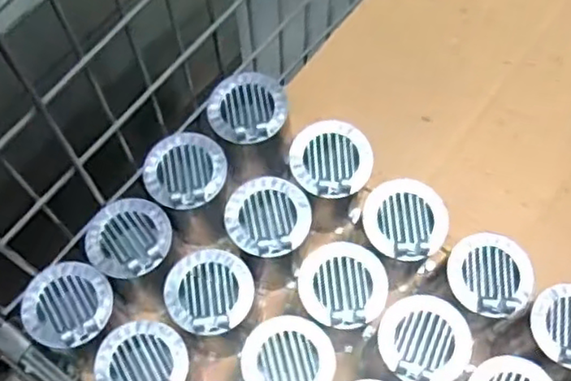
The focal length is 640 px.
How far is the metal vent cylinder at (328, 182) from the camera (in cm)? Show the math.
Edges: (329, 119), (329, 231)
Real span ≈ 12.5 cm
Span in the image = 231 − 119 = 112 px
Depth = focal length × real span / span in the image = 640 × 12.5 / 112 = 71.4 cm
